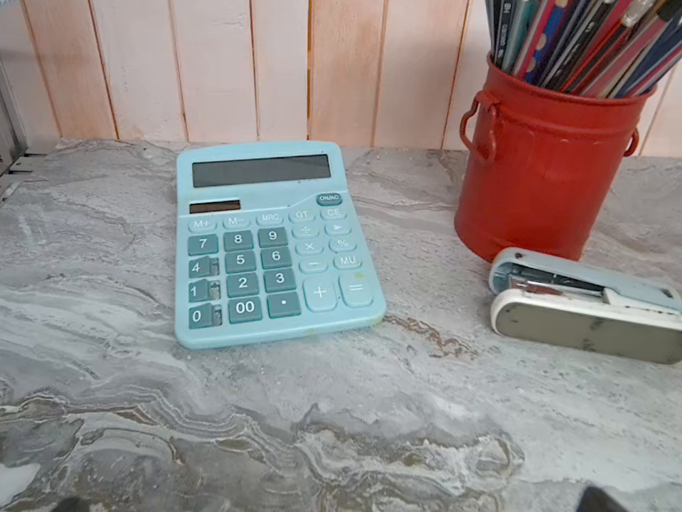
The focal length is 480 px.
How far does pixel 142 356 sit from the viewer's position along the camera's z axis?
0.256 metres

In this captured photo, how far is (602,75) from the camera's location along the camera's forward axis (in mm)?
240

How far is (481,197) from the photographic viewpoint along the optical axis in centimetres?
31.5

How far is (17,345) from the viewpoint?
258 millimetres

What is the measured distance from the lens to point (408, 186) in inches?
15.61

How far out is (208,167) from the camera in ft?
1.082

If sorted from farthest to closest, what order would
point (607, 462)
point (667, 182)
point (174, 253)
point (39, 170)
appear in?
point (667, 182) > point (39, 170) > point (174, 253) > point (607, 462)

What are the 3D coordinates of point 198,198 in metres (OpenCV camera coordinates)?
(-0.096, -0.036, 0.320)

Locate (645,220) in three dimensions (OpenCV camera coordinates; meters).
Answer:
(0.234, -0.025, 0.373)

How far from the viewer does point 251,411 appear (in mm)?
235

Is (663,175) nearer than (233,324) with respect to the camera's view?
No

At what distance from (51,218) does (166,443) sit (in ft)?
0.676

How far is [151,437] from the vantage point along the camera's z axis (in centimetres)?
22.3

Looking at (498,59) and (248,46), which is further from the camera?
(248,46)

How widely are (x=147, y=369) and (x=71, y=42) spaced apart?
29.5cm

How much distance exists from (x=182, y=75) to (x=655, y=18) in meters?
0.353

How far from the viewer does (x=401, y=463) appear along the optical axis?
22.1cm

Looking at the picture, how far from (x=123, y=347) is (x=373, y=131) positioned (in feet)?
0.958

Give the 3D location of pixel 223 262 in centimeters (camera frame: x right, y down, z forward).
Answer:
(-7.0, 0.4, 28.6)

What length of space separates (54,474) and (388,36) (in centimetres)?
37.1

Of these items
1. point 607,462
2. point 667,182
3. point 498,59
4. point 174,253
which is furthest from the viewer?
point 667,182

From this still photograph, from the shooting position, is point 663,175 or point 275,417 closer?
point 275,417

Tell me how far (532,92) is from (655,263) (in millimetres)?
164
